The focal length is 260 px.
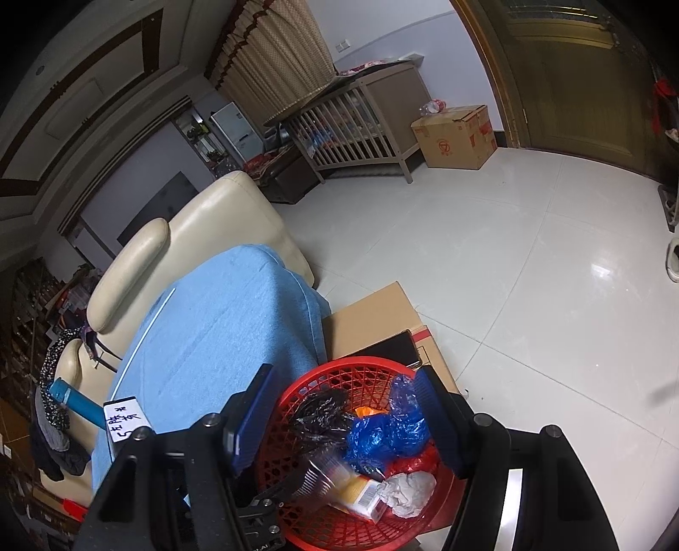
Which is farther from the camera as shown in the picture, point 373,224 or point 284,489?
point 373,224

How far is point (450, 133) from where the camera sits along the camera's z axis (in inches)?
52.35

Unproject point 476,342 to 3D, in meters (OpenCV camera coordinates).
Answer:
(0.449, 0.157, 0.787)

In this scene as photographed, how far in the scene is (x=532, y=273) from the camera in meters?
0.816

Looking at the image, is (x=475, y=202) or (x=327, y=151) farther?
(x=327, y=151)

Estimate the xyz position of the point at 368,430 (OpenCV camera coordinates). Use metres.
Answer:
(0.029, 0.148, 0.260)

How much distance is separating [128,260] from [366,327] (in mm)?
842

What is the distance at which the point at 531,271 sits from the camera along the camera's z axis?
2.698ft

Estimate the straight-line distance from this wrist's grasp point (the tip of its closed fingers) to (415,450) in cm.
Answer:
17.5

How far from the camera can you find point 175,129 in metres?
3.001

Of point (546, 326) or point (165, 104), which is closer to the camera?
point (546, 326)

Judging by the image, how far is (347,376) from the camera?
325 mm

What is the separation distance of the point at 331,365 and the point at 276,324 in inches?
3.98

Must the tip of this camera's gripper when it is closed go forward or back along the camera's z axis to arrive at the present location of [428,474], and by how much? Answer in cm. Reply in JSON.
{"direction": "forward", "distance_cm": 8.4}

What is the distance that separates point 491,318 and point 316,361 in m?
0.682

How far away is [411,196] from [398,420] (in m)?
1.583

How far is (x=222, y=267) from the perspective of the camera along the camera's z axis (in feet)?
2.067

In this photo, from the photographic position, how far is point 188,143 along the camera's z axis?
10.690 ft

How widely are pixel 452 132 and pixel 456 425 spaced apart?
1771 millimetres

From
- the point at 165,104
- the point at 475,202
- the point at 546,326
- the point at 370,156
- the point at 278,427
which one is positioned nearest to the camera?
the point at 278,427

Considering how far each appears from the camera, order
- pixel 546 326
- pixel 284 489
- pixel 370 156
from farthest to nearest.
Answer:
pixel 370 156 → pixel 546 326 → pixel 284 489

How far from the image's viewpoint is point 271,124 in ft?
6.516

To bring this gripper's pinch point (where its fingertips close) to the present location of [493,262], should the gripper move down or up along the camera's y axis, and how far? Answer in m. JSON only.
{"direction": "up", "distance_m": 0.174}

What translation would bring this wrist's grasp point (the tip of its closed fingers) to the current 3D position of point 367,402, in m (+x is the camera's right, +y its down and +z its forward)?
(0.034, 0.112, 0.213)

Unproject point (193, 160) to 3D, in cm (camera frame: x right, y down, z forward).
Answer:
(-248.9, -226.0, 342.9)

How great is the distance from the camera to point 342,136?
1.770 m

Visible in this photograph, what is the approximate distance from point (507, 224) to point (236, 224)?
3.862ft
